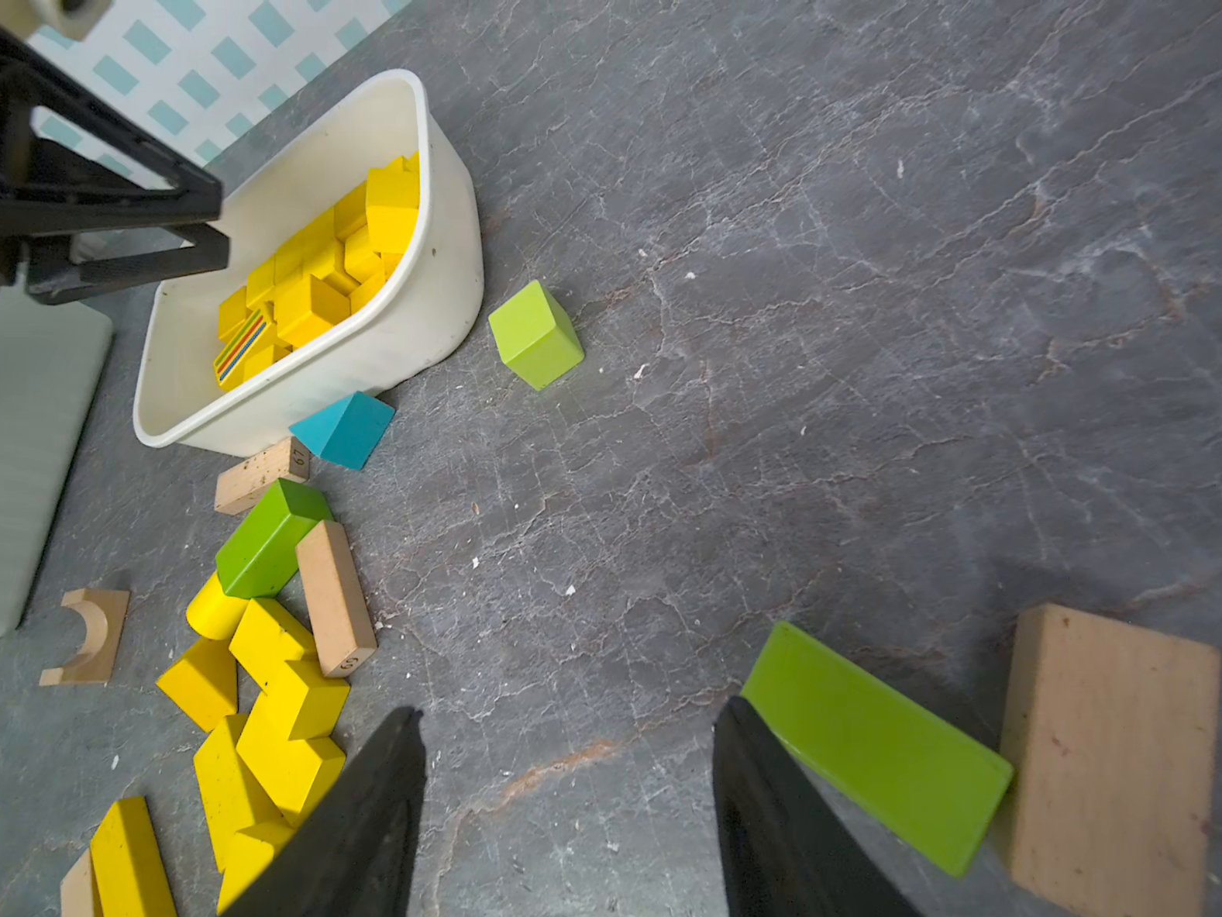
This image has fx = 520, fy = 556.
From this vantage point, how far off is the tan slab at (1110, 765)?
Roughly 0.116 metres from the viewpoint.
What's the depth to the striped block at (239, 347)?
Close to 0.363 metres.
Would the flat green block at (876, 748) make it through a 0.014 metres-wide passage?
No
